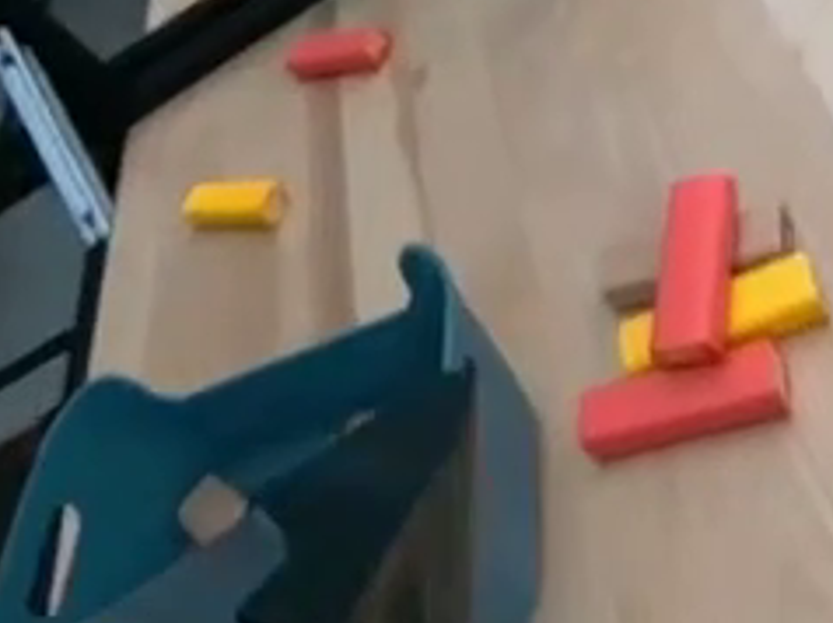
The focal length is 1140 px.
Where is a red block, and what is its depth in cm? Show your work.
Position in the image: (663, 407)
Opposite edges: (579, 426), (786, 375)
Apparent span = √((786 - 579)² + (426 - 375)²) = 213 px
Actual span ≈ 7.6 cm
Distance = focal length · actual span / apparent span = 1140 · 7.6 / 213 = 40.7 cm
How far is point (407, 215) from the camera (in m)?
0.561
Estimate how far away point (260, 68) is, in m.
0.744
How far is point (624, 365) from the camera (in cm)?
41.3
